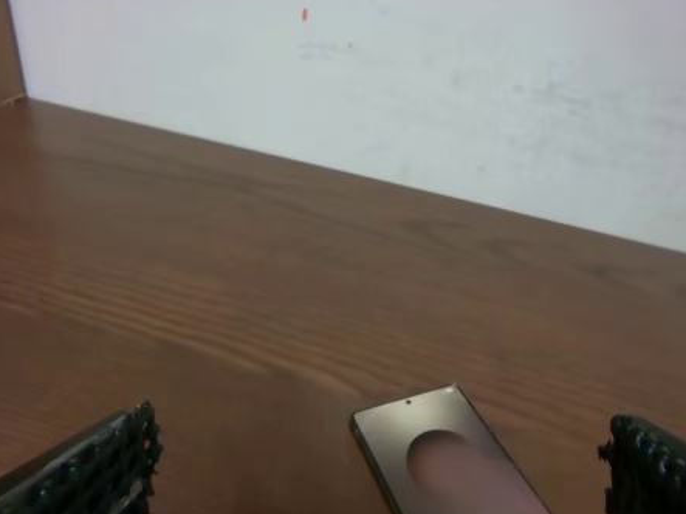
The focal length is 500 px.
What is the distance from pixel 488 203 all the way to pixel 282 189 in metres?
0.248

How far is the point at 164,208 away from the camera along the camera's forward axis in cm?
48.8

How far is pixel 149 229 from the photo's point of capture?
0.452 meters

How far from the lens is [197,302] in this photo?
0.379 metres

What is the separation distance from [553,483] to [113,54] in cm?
63.4

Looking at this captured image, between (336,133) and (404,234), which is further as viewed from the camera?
(336,133)

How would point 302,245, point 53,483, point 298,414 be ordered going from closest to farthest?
1. point 53,483
2. point 298,414
3. point 302,245

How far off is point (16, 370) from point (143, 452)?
26.5 centimetres

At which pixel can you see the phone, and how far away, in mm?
(466, 480), 276 mm

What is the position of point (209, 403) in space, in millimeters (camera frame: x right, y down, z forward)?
(-78, 86, 304)

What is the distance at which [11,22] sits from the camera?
62.2 centimetres

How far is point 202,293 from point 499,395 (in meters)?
0.229

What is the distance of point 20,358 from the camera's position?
315mm

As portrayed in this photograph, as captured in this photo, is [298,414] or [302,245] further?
[302,245]

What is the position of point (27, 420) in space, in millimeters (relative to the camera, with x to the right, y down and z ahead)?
(-166, 87, 281)

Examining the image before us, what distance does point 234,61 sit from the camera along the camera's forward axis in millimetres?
589

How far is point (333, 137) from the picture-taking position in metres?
0.607

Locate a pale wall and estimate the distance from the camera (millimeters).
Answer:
(516, 93), 537 millimeters

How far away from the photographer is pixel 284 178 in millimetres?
581
